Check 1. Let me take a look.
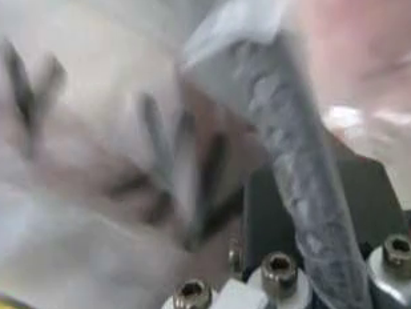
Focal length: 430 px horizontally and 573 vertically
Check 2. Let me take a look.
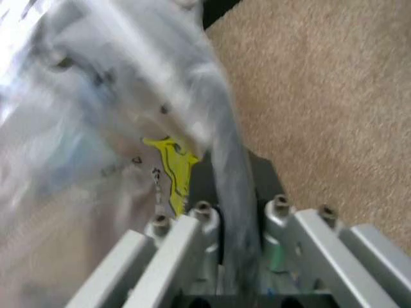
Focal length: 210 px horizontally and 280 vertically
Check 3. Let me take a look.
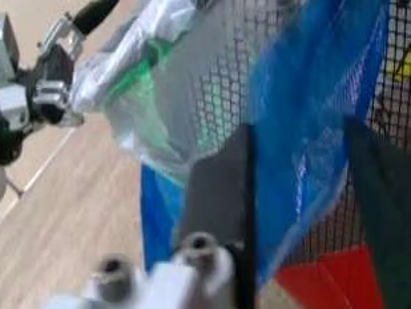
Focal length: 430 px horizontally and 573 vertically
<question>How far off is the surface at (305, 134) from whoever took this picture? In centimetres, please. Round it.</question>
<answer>14</answer>
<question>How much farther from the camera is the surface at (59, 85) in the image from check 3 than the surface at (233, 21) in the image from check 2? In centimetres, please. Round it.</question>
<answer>9</answer>
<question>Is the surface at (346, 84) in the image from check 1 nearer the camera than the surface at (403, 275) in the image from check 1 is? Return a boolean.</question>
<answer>False</answer>
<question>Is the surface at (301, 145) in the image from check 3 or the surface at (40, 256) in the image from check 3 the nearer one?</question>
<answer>surface at (301, 145) in the image from check 3</answer>
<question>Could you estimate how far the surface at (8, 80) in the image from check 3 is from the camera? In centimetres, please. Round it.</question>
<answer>49</answer>
